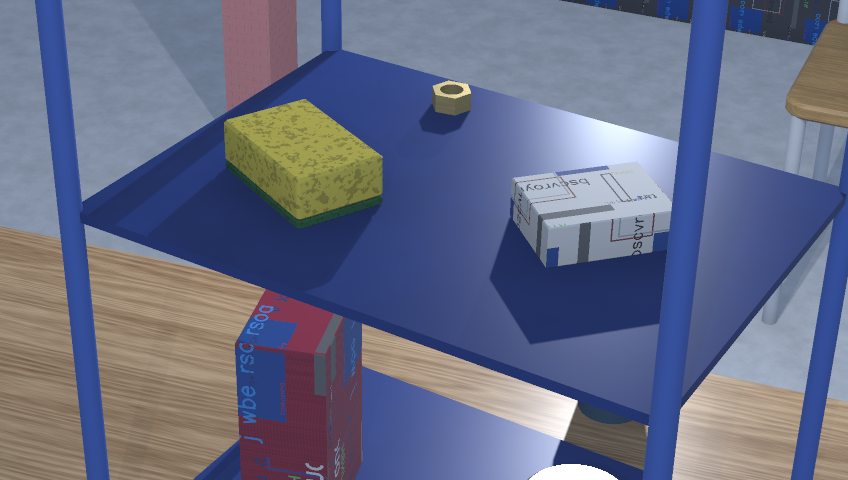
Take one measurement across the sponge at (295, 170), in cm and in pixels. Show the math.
True span ~ 7.1 cm
Edges: (268, 202), (336, 123)
Span in the image = sqrt((336 - 268)**2 + (202 - 123)**2) = 104 px
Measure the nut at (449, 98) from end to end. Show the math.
True span ~ 2.7 cm
Edges: (432, 98), (470, 98)
Span in the image = 470 - 432 = 38 px
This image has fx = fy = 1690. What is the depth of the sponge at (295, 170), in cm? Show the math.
Distance from the camera = focal length * true span / span in the image = 1690 * 7.1 / 104 = 115.4 cm
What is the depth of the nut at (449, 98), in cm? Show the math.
Distance from the camera = focal length * true span / span in the image = 1690 * 2.7 / 38 = 120.1 cm
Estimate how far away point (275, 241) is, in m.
1.043
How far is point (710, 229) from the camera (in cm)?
106.5
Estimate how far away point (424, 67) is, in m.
4.098
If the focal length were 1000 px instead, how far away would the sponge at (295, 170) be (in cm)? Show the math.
Distance from the camera = focal length * true span / span in the image = 1000 * 7.1 / 104 = 68.3 cm
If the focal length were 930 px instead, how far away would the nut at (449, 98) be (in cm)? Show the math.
Distance from the camera = focal length * true span / span in the image = 930 * 2.7 / 38 = 66.1 cm
